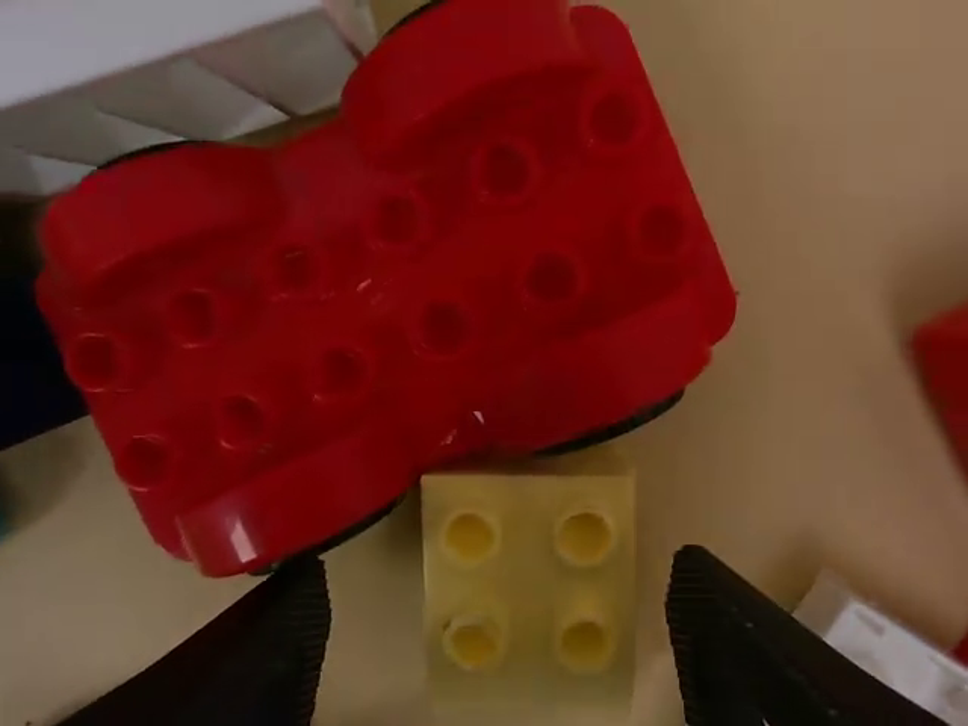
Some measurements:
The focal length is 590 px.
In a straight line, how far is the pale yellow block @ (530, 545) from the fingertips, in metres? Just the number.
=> 0.012
